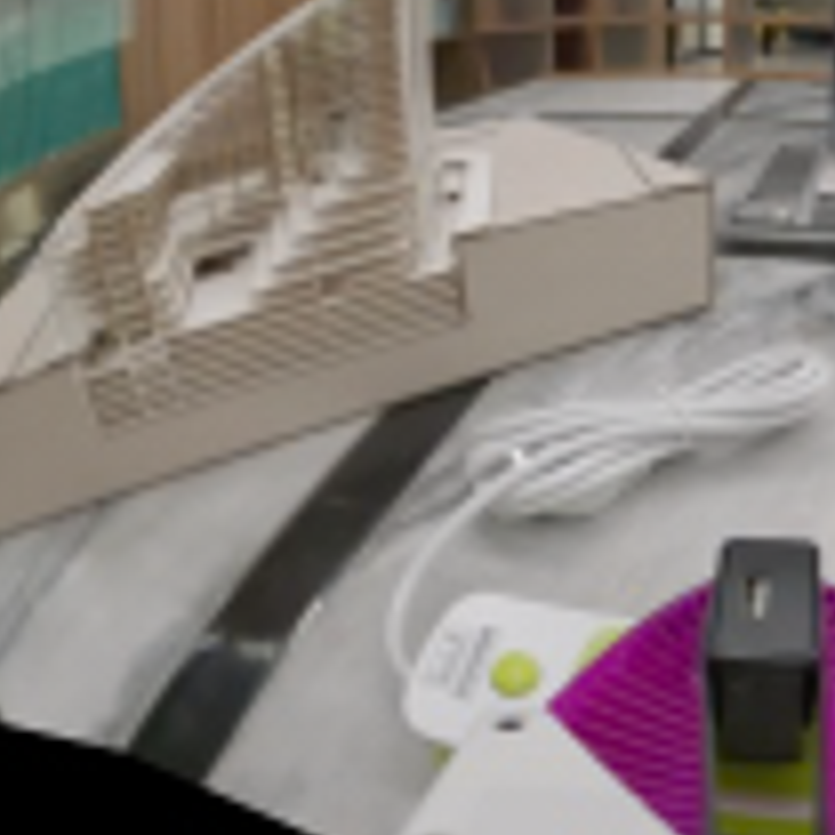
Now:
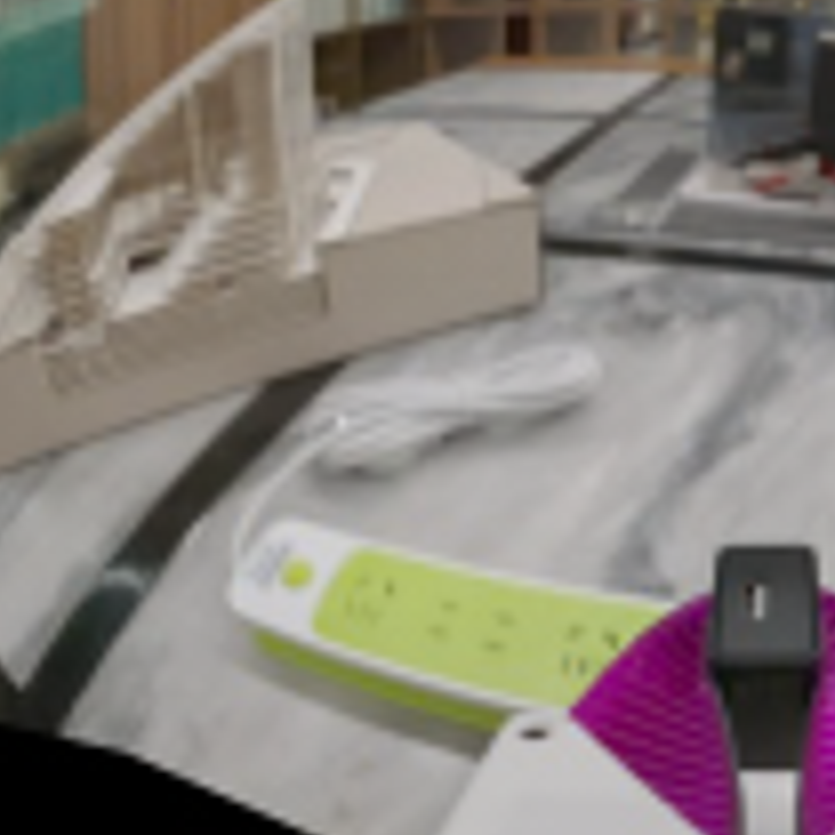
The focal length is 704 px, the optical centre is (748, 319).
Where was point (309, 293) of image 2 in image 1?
[441, 295]
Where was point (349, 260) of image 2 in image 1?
[489, 256]
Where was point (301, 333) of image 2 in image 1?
[430, 346]
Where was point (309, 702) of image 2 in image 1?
out of view
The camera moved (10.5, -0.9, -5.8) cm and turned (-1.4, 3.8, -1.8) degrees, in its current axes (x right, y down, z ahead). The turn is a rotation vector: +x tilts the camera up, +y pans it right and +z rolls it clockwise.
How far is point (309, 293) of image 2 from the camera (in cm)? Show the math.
In image 1: (441, 295)
Lens distortion: too large to triangulate
Depth ≈ 40.4 cm
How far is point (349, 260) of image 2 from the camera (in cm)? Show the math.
In image 1: (489, 256)
Lens distortion: too large to triangulate
Depth ≈ 41.6 cm
